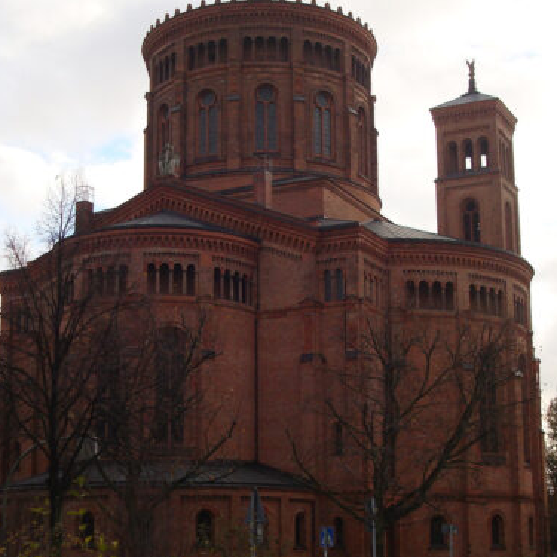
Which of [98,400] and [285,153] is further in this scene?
[285,153]

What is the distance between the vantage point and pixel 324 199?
4824 centimetres

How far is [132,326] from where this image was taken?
3536 centimetres

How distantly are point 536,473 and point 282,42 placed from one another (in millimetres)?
24865

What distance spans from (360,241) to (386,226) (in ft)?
26.6

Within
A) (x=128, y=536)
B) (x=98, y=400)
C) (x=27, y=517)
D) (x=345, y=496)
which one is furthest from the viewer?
(x=345, y=496)

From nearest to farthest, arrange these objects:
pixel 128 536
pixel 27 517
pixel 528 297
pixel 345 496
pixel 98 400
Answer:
pixel 128 536
pixel 98 400
pixel 27 517
pixel 345 496
pixel 528 297

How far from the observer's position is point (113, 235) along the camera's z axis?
40.6m

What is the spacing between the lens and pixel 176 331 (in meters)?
39.1

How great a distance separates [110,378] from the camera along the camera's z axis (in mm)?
26591

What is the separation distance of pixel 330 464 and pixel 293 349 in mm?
4920

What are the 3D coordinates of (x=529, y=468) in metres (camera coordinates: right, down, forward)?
(11.83, 8.97, 48.38)

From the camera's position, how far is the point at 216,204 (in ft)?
145

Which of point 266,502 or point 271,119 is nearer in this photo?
point 266,502

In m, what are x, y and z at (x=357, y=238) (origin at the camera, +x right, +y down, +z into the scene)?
(3.25, -1.65, 42.75)

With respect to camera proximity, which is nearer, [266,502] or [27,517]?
[27,517]

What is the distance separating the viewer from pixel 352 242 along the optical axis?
42.8m

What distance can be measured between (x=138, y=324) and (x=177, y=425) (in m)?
5.93

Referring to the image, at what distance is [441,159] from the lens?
56803mm

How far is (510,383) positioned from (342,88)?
17313 mm

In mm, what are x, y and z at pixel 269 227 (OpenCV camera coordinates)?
(-380, -2111, 43171)

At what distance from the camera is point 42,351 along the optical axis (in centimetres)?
2664

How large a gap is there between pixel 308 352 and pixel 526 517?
13.4 metres
